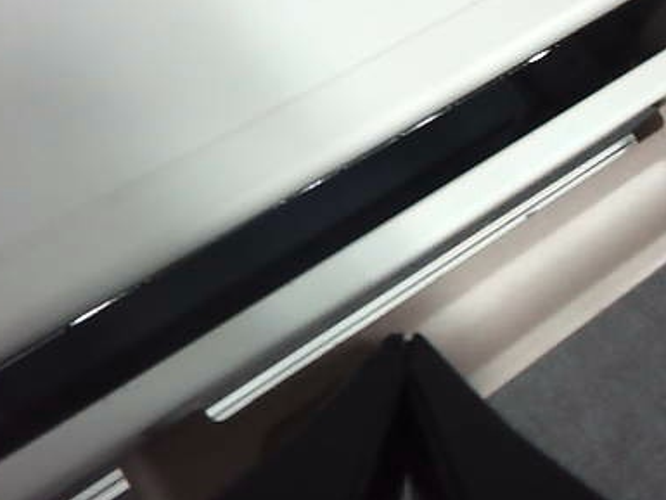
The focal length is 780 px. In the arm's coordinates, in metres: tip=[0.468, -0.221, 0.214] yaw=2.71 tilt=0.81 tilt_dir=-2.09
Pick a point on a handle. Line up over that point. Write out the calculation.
Handle: at (616, 229)
Going straight down, the gripper lands at: (410, 392)
Gap right in the image ≈ 0.037 m
Gap up in the image ≈ 0.029 m
Image right, in the arm's axes = (cos(yaw), sin(yaw)) = (cos(2.71), sin(2.71)) = (-0.908, 0.418)
Image up, in the arm's axes = (-sin(yaw), cos(yaw)) = (-0.418, -0.908)
Move = gap right · image right + gap up · image up = 0.037 · (-0.908, 0.418) + 0.029 · (-0.418, -0.908) = (-0.046, -0.011) m
New position = tip + move = (0.468, -0.221) + (-0.046, -0.011) = (0.422, -0.232) m
Length of the move = √((-0.046)² + (-0.011)²) = 0.047 m
Already lined up (within 0.02 m)? 0.047 ≥ 0.02, so no
